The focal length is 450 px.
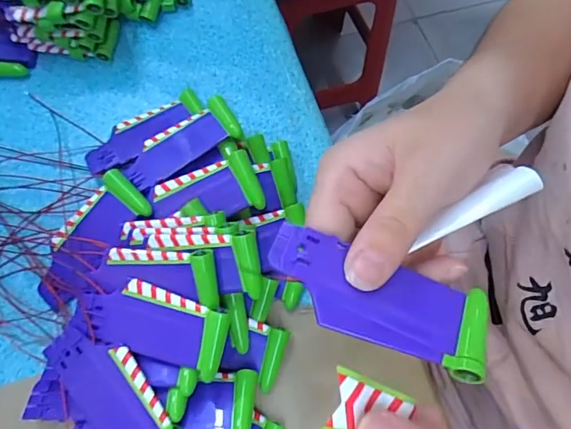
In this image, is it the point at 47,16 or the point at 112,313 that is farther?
the point at 47,16

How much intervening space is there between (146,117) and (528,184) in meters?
0.252

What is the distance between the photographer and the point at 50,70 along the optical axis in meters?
0.336

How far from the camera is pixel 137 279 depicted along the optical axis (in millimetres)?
249

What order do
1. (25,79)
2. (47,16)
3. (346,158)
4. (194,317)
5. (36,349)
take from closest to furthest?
(346,158)
(194,317)
(36,349)
(47,16)
(25,79)

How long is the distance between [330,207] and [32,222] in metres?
0.211

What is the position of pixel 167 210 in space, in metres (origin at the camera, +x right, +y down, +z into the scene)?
(-0.073, -0.003, 0.277)

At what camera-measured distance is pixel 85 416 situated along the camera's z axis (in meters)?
0.240

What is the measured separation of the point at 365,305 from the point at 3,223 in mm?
246

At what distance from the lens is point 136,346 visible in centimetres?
24.3

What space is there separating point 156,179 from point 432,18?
1.290 m

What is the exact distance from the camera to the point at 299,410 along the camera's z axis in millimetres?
263

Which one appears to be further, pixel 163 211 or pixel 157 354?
pixel 163 211

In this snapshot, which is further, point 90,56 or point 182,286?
point 90,56

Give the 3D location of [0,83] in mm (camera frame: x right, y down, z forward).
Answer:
(-210, -96, 328)

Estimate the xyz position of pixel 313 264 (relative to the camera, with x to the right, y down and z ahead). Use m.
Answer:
(0.011, 0.020, 0.176)

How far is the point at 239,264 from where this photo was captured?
0.793 feet

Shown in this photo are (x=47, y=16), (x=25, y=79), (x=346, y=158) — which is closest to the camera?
(x=346, y=158)

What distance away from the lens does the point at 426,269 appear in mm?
188

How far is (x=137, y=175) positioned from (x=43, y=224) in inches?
2.73

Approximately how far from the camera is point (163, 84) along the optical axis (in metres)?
0.339

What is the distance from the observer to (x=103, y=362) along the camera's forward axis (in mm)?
242

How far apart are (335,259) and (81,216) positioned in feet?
0.592
